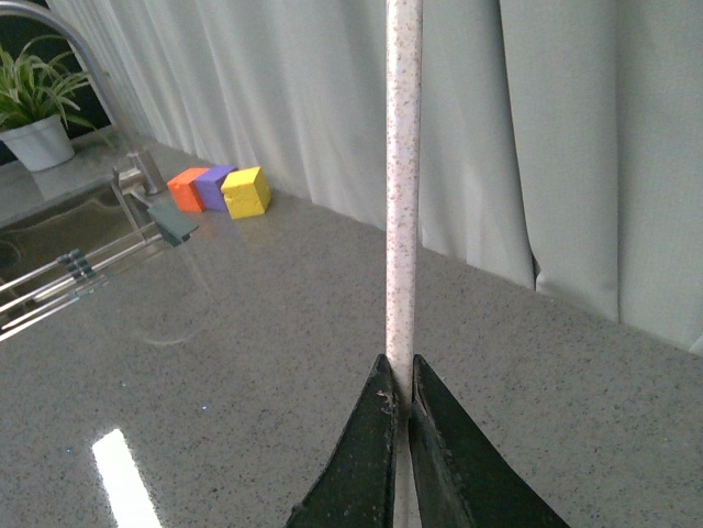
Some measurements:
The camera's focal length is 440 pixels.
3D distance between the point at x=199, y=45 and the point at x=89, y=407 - 0.59 m
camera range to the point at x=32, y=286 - 0.74 m
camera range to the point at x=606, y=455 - 0.30 m
